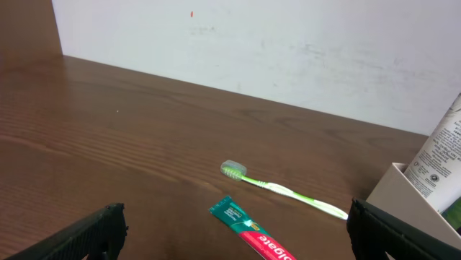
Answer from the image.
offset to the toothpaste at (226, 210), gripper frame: 0.6 centimeters to the left, 14.5 centimeters down and 14.6 centimeters forward.
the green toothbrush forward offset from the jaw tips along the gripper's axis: 22.2 centimeters.
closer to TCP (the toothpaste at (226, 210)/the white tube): The toothpaste.
